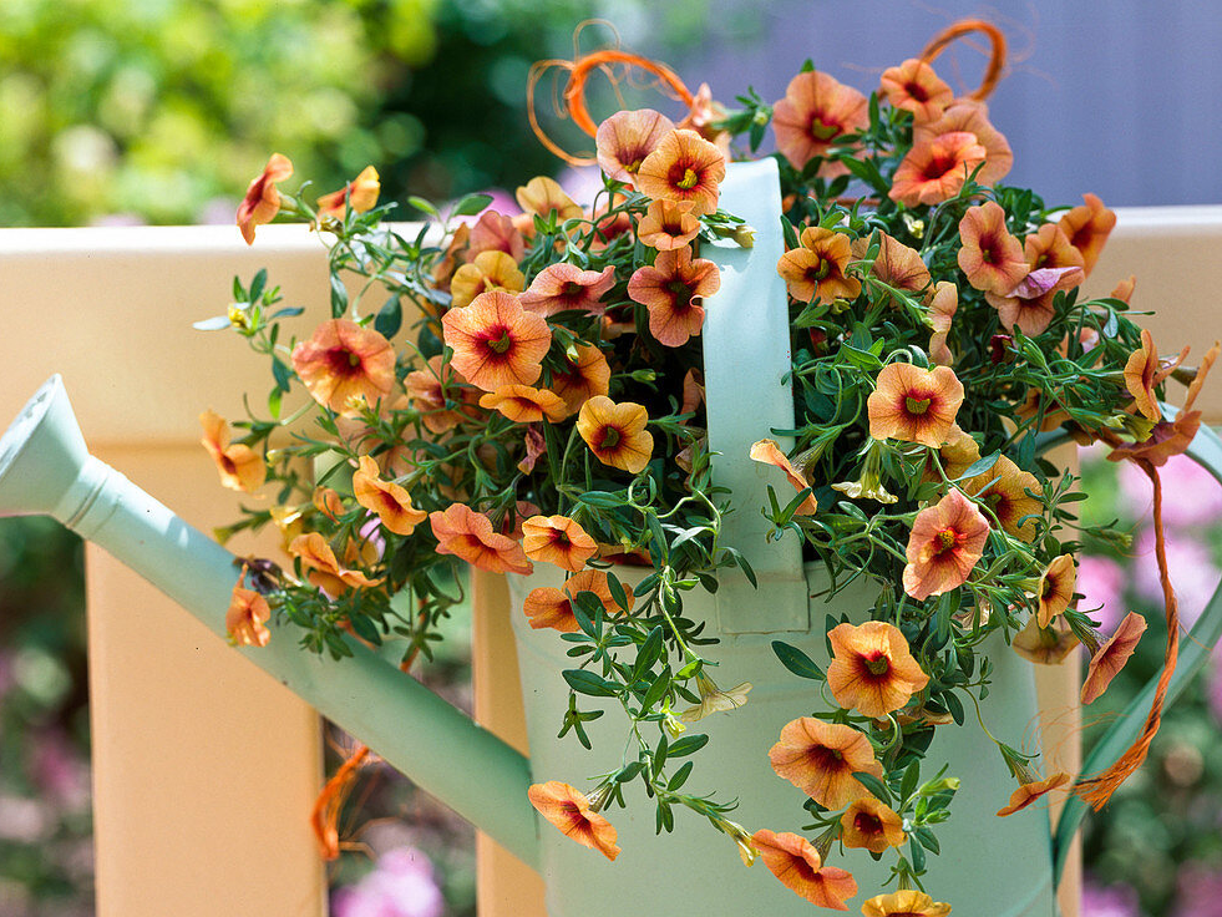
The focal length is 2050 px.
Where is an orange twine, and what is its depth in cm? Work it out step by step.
Position in the image: (1156, 712)
Edges: (1101, 807), (1156, 467)
Size in the image = √((1156 − 1101)² + (807 − 467)²) = 344 px
Actual size ≈ 9.7 cm
Distance = focal length × actual size / size in the image = 2050 × 9.7 / 344 = 57.8 cm
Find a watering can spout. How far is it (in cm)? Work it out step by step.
Position in the image: (206, 592)
Edges: (5, 436), (535, 822)
Size in the image = √((535 − 5)² + (822 − 436)²) = 656 px
Actual size ≈ 20.6 cm
Distance = focal length × actual size / size in the image = 2050 × 20.6 / 656 = 64.4 cm
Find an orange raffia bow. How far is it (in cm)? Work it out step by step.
Position in the image: (581, 97)
Edges: (527, 114), (667, 66)
Size in the image = √((667 − 527)² + (114 − 66)²) = 148 px
Actual size ≈ 4.8 cm
Distance = focal length × actual size / size in the image = 2050 × 4.8 / 148 = 66.5 cm
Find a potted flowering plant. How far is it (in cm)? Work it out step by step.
Position in the image: (725, 486)
Edges: (208, 322), (1170, 592)
Size in the image = √((1170 − 208)² + (592 − 322)²) = 999 px
Actual size ≈ 28.7 cm
Distance = focal length × actual size / size in the image = 2050 × 28.7 / 999 = 58.9 cm
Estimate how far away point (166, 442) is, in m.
0.714
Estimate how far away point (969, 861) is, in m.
0.625
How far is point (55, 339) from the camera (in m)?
0.707
